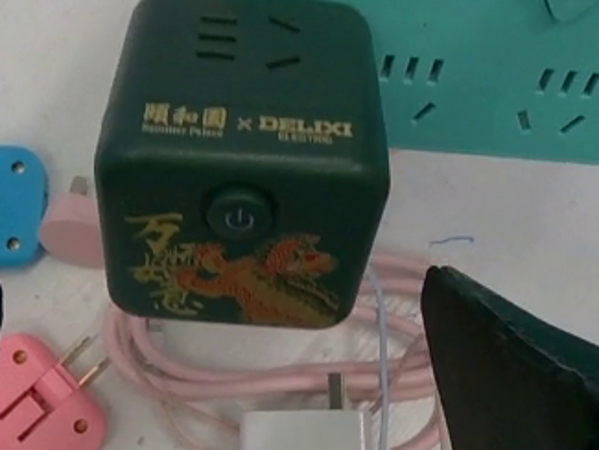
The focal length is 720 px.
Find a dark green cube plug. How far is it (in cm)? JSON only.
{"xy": [244, 155], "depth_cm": 12.6}
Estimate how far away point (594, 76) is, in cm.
18.0
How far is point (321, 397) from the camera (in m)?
0.338
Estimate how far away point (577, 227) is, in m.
0.379
